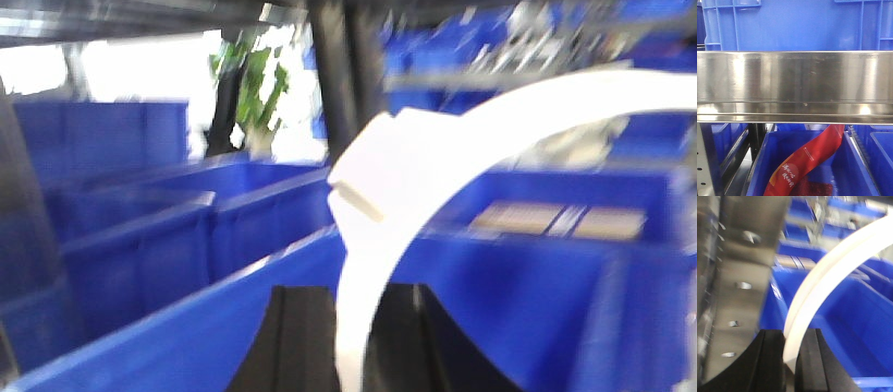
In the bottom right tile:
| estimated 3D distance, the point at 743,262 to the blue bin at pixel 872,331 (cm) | 50 |
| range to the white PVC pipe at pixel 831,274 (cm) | 9 |
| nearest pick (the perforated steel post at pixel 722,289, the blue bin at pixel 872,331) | perforated steel post |
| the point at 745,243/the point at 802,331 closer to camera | point at 802,331 |
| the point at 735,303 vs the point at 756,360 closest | point at 756,360 |
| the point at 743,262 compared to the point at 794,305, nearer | point at 794,305 |
